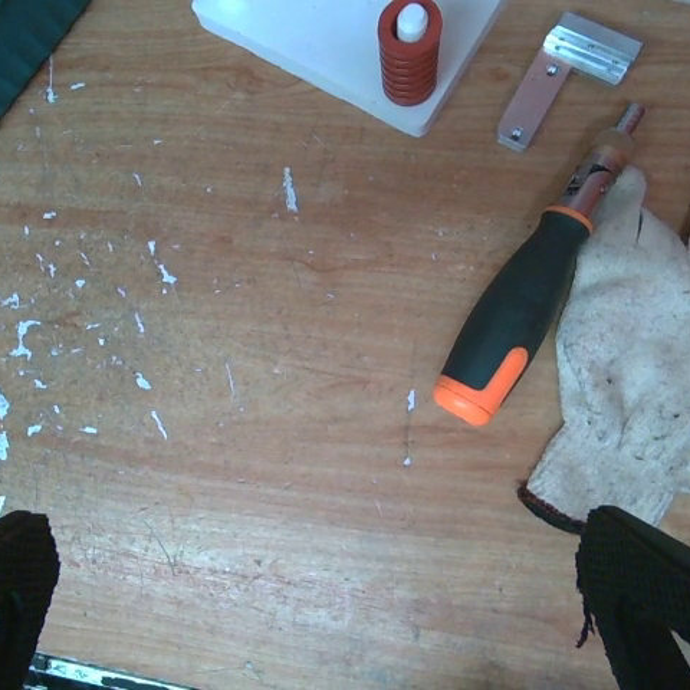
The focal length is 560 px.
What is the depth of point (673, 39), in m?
0.301
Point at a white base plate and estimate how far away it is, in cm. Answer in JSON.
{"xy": [321, 42], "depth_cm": 31.7}
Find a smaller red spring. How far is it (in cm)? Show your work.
Pixel: (407, 63)
Edge pixels: (380, 53), (437, 53)
Size in pixels = 437 - 380 = 57 px
Actual size ≈ 2.7 cm
Distance from the camera = focal length · actual size / size in pixels = 560 · 2.7 / 57 = 26.5 cm
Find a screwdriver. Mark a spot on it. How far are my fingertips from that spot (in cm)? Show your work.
Where the fingertips would meet: at (316, 534), depth ≈ 9.6 cm
Screwdriver: at (503, 334), depth ≈ 27.1 cm
Forward = object depth - fingertip depth = 27.1 - 9.6 = 17.5 cm
Right of the fingertips ≈ 9.3 cm
Down from the fingertips ≈ -3.7 cm
Straight-line distance = √(forward² + right² + down²) = √(17.5² + 9.3² + (-3.7)²) = 20.2 cm
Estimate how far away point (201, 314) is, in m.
0.333
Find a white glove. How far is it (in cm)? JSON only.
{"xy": [666, 324], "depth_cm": 28.5}
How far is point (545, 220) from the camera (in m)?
0.286
